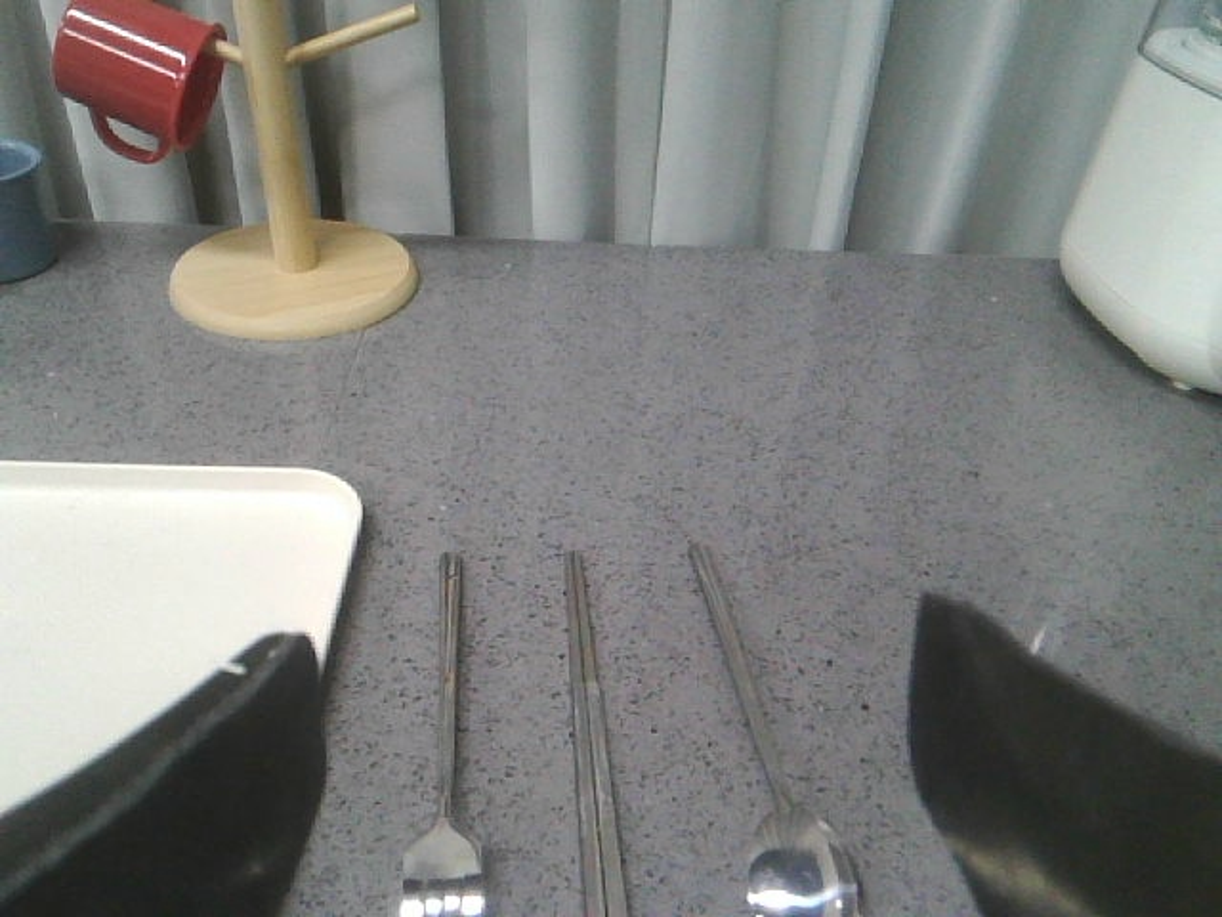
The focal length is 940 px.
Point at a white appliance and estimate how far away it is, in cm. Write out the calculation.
Position in the image: (1142, 228)
Edge pixels: (1140, 44), (1140, 358)
Size in pixels = 358 - 44 = 314 px
True size ≈ 17.9 cm
Distance = focal length × true size / size in pixels = 940 × 17.9 / 314 = 53.6 cm
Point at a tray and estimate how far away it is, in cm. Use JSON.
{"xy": [142, 572], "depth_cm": 39.3}
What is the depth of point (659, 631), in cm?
38.5
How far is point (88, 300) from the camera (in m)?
0.570
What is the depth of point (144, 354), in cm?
52.7
